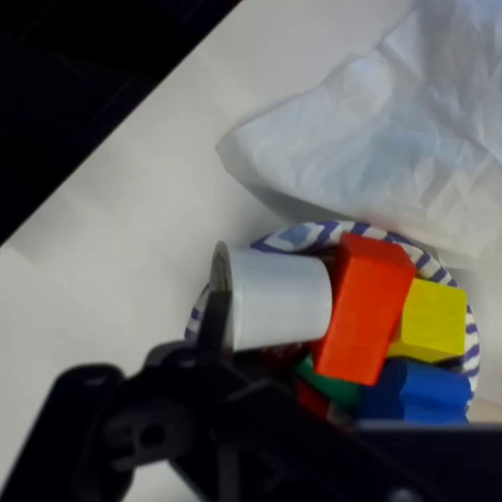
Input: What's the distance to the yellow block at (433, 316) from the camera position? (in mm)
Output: The depth is 224mm.
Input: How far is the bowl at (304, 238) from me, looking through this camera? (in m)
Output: I'd say 0.224m.
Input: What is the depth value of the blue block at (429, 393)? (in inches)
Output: It's about 8.8in away.
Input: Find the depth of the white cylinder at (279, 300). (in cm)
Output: 19.5cm from the camera.
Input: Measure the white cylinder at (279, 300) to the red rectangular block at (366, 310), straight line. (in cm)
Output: Straight line: 4.0cm.
